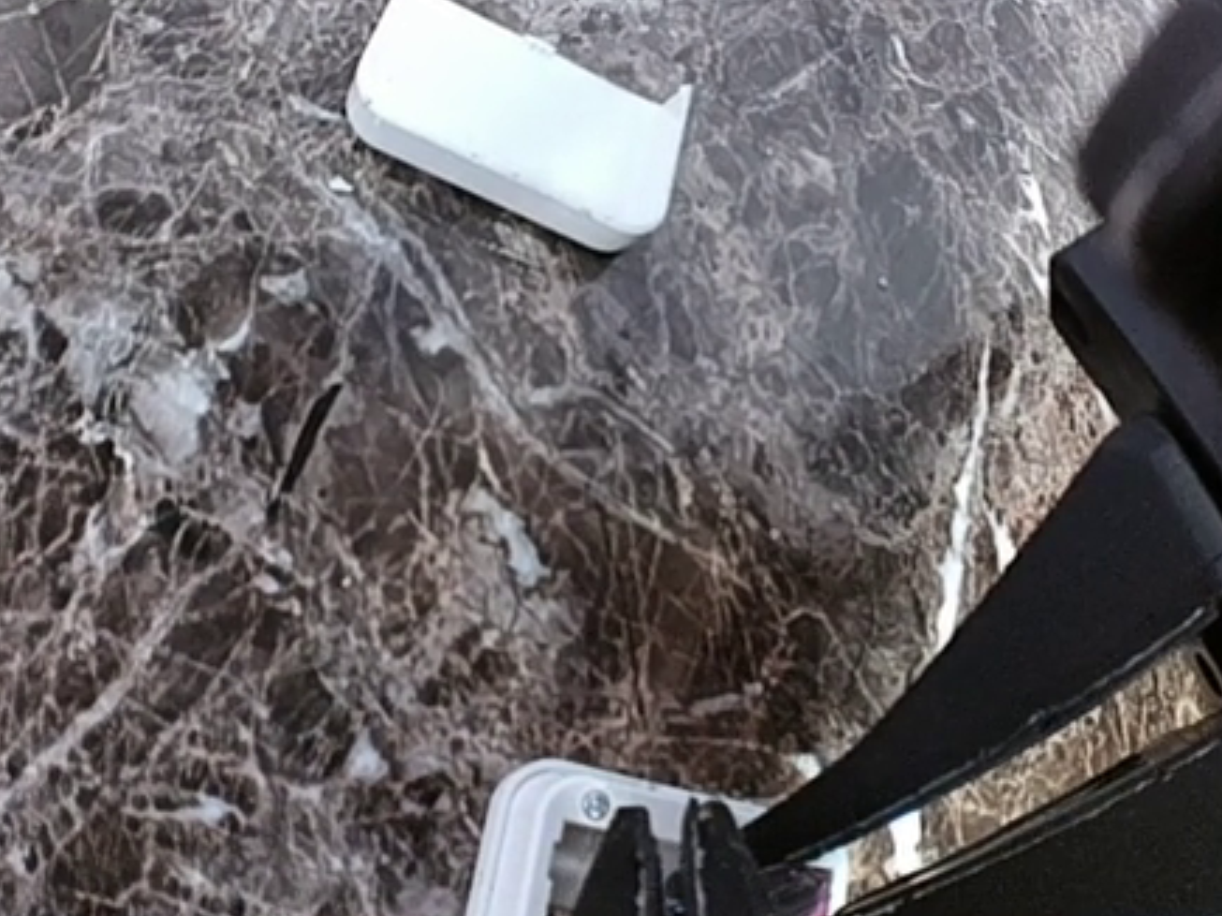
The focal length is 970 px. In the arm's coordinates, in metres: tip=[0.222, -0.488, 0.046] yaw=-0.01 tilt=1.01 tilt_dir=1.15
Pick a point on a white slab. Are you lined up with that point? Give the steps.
White slab: at (459, 96)
Spot straight below the gripper: (542, 830)
Offset right in the picture ≈ -0.023 m
Offset up in the picture ≈ 0.107 m
Picture right, in the arm's axes = (cos(yaw), sin(yaw)) = (cos(-0.01), sin(-0.01)) = (1.000, -0.010)
Picture up, in the arm's axes = (-sin(yaw), cos(yaw)) = (0.010, 1.000)
Move = offset right × picture right + offset up × picture up = -0.023 × (1.000, -0.010) + 0.107 × (0.010, 1.000) = (-0.022, 0.107) m
New position = tip + move = (0.222, -0.488) + (-0.022, 0.107) = (0.200, -0.381) m
Distance to move = √((-0.022)² + 0.107²) = 0.109 m
Lined up (within 0.02 m)? 0.109 ≥ 0.02, so no
